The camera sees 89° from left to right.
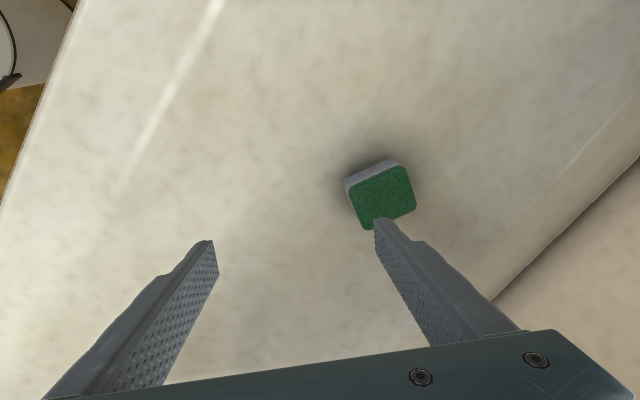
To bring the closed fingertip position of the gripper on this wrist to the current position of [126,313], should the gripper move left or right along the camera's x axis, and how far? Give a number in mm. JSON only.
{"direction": "left", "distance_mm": 59}

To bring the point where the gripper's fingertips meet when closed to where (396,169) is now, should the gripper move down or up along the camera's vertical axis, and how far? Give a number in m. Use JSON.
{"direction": "up", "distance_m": 0.059}

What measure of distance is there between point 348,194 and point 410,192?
0.209 ft

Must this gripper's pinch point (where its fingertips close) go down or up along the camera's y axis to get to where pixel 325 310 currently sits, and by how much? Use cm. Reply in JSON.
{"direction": "down", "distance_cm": 11.3}

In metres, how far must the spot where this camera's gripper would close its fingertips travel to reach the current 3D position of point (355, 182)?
0.139

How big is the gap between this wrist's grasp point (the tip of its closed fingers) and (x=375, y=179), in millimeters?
140

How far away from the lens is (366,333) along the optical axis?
1.481 feet

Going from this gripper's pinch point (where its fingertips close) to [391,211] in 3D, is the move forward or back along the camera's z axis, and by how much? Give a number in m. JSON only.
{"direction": "forward", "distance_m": 0.130}

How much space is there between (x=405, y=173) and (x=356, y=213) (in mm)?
63

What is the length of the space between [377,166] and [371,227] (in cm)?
6.4

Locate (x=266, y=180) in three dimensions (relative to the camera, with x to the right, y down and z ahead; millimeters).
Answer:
(-54, -20, 332)

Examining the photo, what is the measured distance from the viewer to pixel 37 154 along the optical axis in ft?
0.943

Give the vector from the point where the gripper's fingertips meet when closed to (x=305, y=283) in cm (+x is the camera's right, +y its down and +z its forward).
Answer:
(-0.3, 7.2, 19.1)

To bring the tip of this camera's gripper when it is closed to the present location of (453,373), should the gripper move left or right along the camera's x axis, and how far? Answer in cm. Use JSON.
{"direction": "right", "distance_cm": 4.2}

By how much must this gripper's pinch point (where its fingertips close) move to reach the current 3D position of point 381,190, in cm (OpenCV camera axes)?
(7.6, -3.9, 11.8)

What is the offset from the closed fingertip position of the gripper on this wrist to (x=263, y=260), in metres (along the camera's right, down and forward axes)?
(-0.050, 0.040, 0.167)

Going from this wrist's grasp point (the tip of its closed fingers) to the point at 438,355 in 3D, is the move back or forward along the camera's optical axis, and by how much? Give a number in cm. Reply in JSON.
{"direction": "back", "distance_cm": 13.5}

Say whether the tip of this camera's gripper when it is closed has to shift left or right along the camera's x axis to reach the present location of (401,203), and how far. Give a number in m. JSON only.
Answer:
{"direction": "right", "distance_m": 0.099}

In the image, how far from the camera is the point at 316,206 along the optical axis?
0.354 meters

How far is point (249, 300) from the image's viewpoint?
39.4 centimetres
